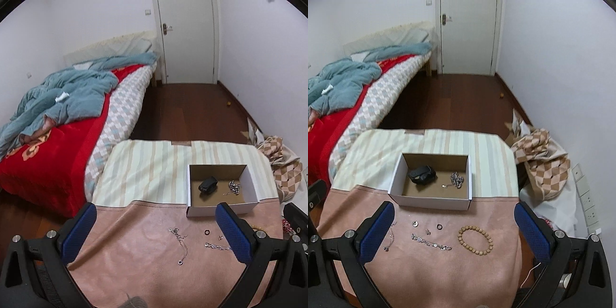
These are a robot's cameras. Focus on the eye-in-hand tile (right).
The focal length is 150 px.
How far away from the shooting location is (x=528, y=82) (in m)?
1.172

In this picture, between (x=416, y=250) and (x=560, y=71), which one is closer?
(x=416, y=250)

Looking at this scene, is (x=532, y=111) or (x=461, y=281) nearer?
(x=461, y=281)

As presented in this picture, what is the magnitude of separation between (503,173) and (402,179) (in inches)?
10.98

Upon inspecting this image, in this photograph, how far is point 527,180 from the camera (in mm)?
760

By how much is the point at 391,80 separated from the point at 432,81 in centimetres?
117.9

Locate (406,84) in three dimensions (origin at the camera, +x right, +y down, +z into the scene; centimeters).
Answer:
(-41.2, -53.9, 96.5)

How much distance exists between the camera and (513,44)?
1288mm

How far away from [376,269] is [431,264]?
13.8cm

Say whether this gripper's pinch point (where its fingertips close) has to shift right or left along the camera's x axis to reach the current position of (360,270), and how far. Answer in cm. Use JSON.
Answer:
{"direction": "left", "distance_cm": 3.6}

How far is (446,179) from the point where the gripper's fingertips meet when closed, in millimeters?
263

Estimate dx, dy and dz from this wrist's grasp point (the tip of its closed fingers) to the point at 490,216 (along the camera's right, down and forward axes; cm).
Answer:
(7.7, 10.8, 20.0)

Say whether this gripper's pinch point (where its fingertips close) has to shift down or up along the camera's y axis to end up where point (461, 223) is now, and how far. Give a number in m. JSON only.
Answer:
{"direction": "down", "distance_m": 0.119}

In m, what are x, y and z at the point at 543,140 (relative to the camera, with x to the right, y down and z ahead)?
(0.453, -0.079, 0.715)

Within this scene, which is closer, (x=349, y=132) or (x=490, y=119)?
(x=349, y=132)

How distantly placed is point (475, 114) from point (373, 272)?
138.4cm

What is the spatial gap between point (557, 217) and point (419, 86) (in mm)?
1996

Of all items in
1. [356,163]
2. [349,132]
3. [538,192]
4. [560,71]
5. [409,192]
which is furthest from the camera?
[560,71]

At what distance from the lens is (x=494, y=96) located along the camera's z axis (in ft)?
5.369

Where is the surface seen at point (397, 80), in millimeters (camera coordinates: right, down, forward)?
(-437, -518, 847)

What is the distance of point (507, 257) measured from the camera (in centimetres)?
25.9

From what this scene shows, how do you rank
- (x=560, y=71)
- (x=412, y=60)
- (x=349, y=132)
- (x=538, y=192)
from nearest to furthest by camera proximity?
(x=349, y=132) < (x=538, y=192) < (x=560, y=71) < (x=412, y=60)

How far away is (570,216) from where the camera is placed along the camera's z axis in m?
0.528

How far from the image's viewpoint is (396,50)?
4.448 feet

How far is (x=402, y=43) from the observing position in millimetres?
1505

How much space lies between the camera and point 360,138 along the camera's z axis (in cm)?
46.2

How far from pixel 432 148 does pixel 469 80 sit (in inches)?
72.68
